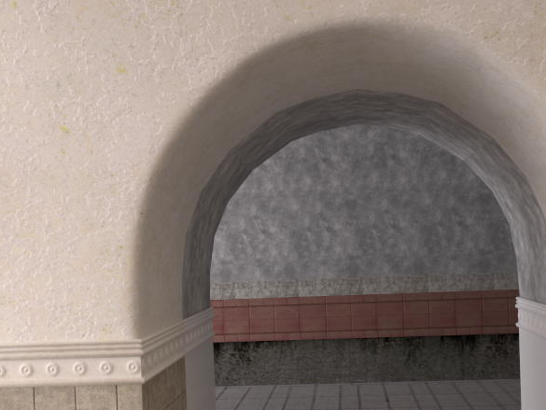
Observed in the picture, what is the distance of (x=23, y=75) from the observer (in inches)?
176

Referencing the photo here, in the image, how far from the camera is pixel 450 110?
6017mm

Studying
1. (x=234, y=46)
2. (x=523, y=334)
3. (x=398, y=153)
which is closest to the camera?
(x=234, y=46)

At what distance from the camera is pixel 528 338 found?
6.72 m

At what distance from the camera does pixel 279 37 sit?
14.1 ft

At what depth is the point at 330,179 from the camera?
40.9 feet

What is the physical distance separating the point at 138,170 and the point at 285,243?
8280 millimetres

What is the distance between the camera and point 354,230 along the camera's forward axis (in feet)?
41.7

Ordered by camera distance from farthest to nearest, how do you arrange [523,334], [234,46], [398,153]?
[398,153] > [523,334] > [234,46]

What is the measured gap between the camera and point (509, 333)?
41.5 feet

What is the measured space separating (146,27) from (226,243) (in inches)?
344

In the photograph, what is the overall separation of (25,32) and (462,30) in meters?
2.23

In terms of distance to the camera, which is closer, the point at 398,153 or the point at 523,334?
the point at 523,334

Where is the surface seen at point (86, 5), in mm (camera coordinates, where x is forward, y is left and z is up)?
(4257, 940, 1002)

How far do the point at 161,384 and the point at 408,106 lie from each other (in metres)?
2.87

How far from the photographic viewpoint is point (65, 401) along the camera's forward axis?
15.8 ft

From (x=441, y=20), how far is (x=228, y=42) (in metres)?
1.08

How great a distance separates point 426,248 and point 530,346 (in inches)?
238

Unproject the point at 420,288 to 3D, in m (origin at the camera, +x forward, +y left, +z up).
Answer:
(12.70, -2.28, -1.28)

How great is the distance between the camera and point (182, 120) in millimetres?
4541

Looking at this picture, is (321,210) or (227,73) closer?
(227,73)

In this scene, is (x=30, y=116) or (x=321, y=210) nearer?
(x=30, y=116)

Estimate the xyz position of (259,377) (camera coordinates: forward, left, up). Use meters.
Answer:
(12.96, 0.22, -2.74)
